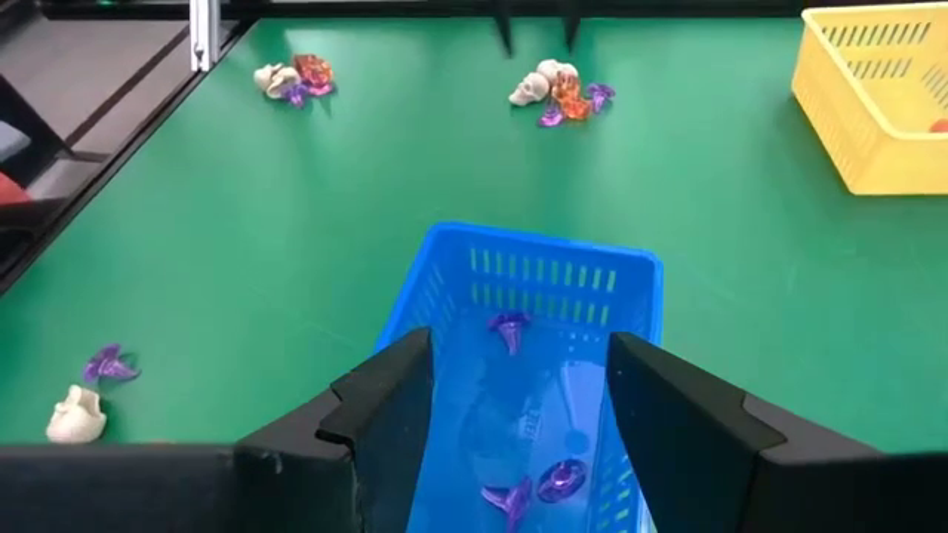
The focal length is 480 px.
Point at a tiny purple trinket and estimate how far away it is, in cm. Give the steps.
Location: (565, 475)
Edge pixels: (543, 499), (579, 462)
Size in pixels = sqrt((579 - 543)^2 + (499 - 462)^2) = 52 px
Physical size: about 2.3 cm
Depth = focal length * physical size / size in pixels = 480 * 2.3 / 52 = 21.2 cm
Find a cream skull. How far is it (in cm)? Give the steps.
Location: (531, 91)
Edge pixels: (517, 104), (544, 77)
Size in pixels = sqrt((544 - 517)^2 + (104 - 77)^2) = 38 px
Physical size: about 3.0 cm
Depth = focal length * physical size / size in pixels = 480 * 3.0 / 38 = 37.9 cm
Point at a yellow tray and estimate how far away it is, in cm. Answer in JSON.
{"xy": [856, 54], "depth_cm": 36.4}
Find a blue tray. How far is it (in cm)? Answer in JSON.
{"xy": [522, 406], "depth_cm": 23.7}
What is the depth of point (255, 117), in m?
0.423
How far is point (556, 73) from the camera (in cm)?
39.6
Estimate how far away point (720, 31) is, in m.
0.454
